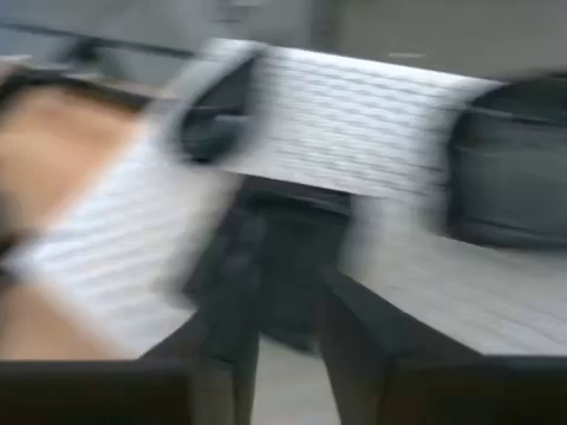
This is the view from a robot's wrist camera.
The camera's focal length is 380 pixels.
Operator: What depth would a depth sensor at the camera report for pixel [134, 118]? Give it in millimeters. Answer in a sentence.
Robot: The depth of pixel [134, 118] is 496 millimeters.
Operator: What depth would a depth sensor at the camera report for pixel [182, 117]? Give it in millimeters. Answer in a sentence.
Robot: The depth of pixel [182, 117] is 233 millimeters.
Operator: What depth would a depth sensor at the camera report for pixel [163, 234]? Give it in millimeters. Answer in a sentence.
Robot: The depth of pixel [163, 234] is 204 millimeters.
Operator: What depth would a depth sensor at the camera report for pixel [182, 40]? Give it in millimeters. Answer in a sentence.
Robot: The depth of pixel [182, 40] is 2086 millimeters.
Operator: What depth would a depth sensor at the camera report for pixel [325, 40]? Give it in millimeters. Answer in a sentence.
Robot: The depth of pixel [325, 40] is 1854 millimeters.
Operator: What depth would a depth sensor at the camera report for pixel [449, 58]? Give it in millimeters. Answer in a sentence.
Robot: The depth of pixel [449, 58] is 1612 millimeters.
